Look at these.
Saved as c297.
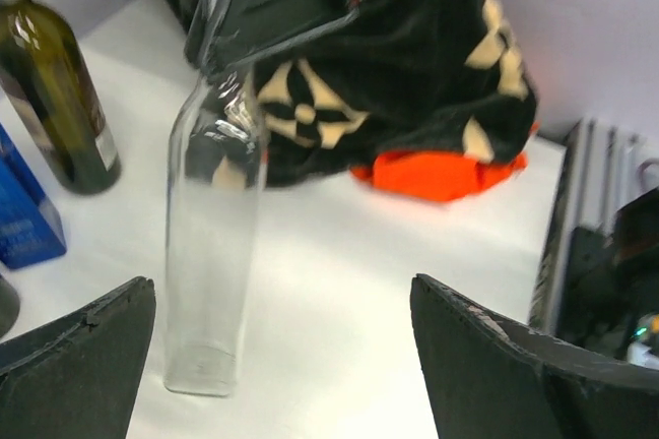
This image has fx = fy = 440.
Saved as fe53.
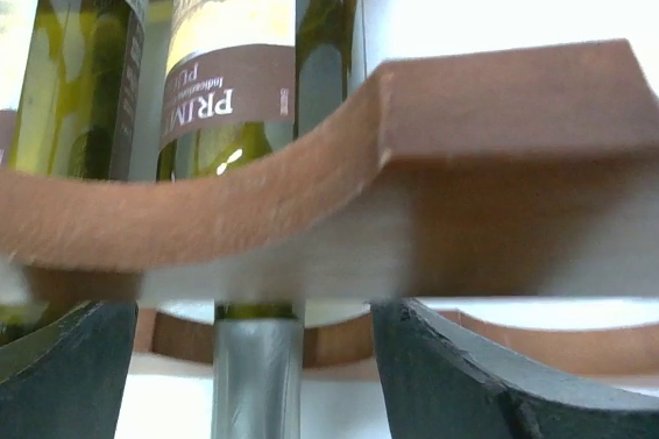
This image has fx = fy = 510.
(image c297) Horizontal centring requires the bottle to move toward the right.
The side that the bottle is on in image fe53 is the left.
